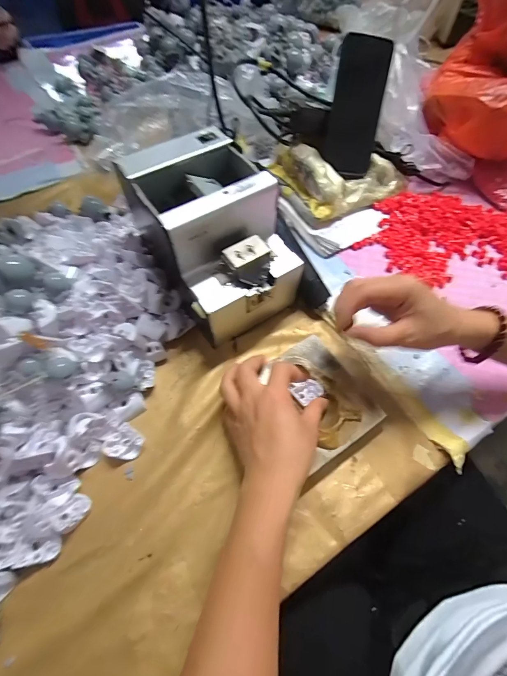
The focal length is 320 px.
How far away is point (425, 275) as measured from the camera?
1.426 ft

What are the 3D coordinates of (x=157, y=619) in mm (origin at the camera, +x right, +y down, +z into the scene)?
(-78, 229, 256)

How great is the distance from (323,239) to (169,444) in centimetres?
34.1

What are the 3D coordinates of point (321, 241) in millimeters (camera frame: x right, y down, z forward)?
(98, -139, 456)

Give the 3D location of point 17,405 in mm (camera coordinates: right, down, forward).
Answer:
(-224, 65, 300)

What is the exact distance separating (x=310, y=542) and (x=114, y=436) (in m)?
0.214

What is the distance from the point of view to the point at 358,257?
0.457m

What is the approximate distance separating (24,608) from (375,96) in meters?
0.779

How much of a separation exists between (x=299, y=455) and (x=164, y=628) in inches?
7.00

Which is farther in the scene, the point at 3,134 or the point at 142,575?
the point at 3,134

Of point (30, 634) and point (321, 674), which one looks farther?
point (321, 674)

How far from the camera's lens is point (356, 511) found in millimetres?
298

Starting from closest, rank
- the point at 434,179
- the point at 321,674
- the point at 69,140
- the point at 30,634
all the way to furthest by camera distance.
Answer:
1. the point at 30,634
2. the point at 321,674
3. the point at 434,179
4. the point at 69,140

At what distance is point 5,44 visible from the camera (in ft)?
2.857

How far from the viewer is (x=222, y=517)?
29.4cm

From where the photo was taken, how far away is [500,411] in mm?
345

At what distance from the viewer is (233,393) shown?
297 mm

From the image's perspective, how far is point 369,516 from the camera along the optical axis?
0.296 m

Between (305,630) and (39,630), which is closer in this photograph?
(39,630)

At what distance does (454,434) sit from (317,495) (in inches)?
6.20

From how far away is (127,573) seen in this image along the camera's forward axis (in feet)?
0.888

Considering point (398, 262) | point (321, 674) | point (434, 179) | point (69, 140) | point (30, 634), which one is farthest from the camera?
point (69, 140)

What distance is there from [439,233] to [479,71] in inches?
10.34
